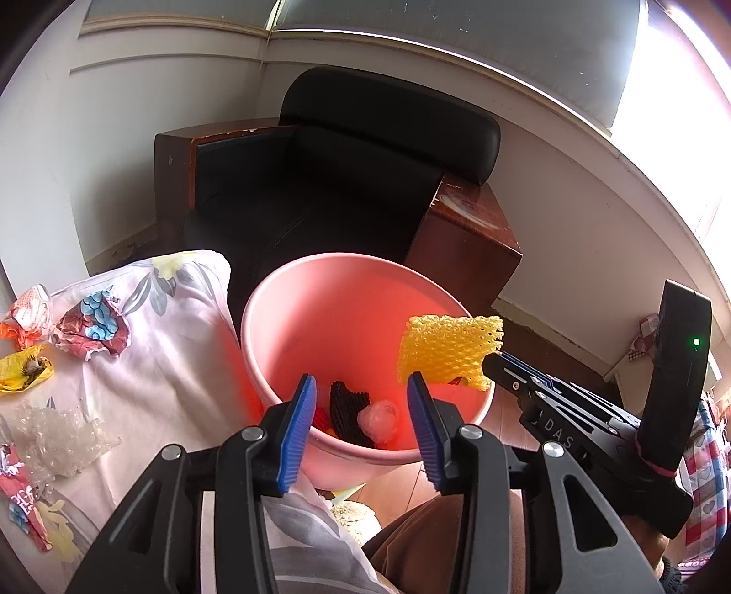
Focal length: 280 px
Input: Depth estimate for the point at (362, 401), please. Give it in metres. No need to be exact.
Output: Approx. 0.41 metres
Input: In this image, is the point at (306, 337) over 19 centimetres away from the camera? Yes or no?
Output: Yes
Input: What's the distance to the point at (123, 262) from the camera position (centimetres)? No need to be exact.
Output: Approx. 82 centimetres
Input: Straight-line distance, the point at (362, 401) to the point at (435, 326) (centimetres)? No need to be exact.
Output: Approx. 26 centimetres
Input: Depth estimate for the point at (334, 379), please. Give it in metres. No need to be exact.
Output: Approx. 0.41 metres
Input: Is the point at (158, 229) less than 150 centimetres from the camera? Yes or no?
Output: Yes
